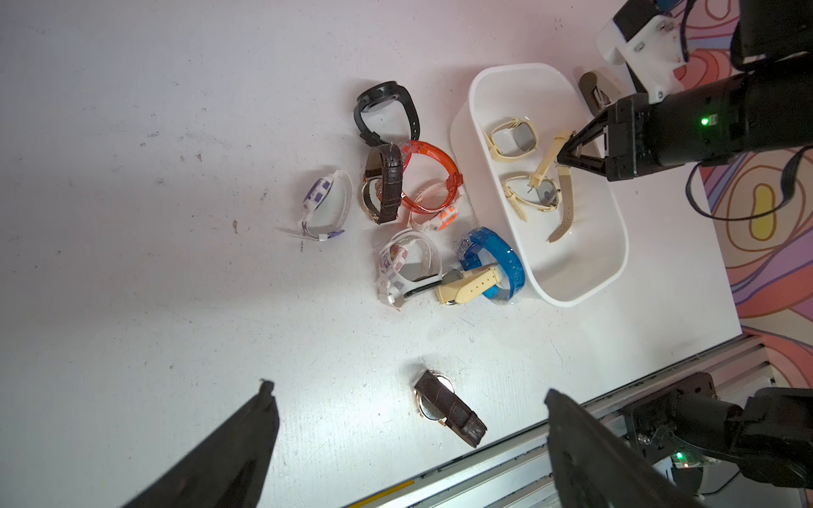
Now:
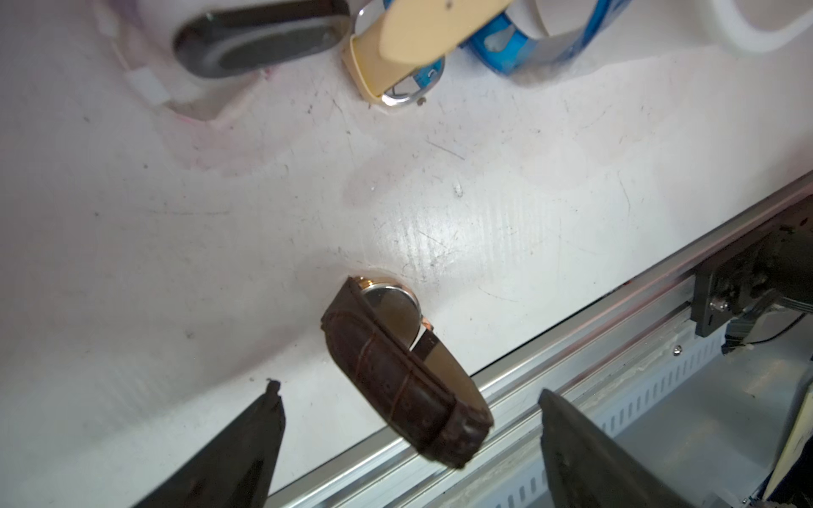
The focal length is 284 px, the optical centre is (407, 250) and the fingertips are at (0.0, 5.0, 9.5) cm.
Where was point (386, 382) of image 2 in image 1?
[447, 404]
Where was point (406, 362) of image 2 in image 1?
[455, 398]
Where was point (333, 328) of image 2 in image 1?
[425, 385]
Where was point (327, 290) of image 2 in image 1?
[415, 375]
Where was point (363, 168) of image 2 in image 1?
[435, 325]
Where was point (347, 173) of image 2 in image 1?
[429, 327]
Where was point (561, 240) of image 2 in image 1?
[524, 372]
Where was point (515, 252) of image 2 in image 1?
[499, 374]
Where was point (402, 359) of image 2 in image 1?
[454, 397]
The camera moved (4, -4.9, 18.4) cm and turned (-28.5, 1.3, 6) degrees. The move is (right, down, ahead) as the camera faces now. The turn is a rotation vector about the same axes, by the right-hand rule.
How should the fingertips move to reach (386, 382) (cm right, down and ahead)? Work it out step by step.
In image 1: (447, 404)
Lens distortion: small, but non-square pixels can throw off triangulation
Estimated depth ≈ 8.7 cm
Right of the camera ≈ -0.6 cm
Down from the camera ≈ 3.8 cm
Offset = (right, down, depth) − fingertips = (-0.6, 3.8, 8.7) − (0.0, 5.0, 9.5) = (-0.6, -1.2, -0.8) cm
Between the fingers? maybe
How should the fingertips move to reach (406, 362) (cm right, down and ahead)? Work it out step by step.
In image 1: (455, 398)
Lens distortion: small, but non-square pixels can throw off triangulation
Estimated depth ≈ 8.9 cm
Right of the camera ≈ 0.0 cm
Down from the camera ≈ 3.3 cm
Offset = (right, down, depth) − fingertips = (0.0, 3.3, 8.9) − (0.0, 5.0, 9.5) = (0.0, -1.7, -0.6) cm
Between the fingers? no
